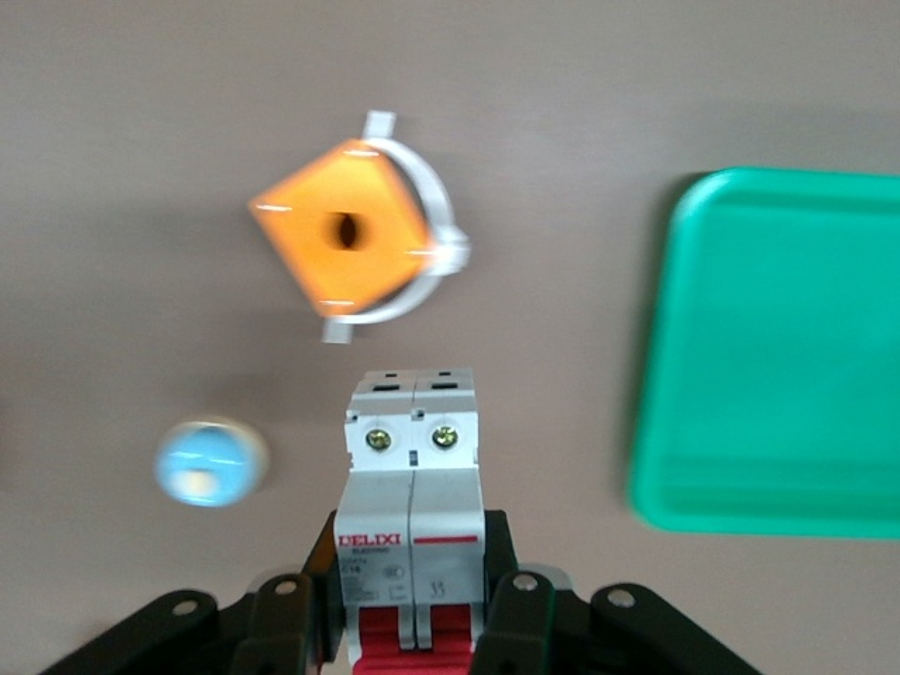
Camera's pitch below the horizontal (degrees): 75
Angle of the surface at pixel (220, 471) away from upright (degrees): 61
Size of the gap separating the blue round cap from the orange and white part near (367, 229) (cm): 8.7
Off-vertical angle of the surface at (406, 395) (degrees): 2
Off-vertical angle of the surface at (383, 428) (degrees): 85
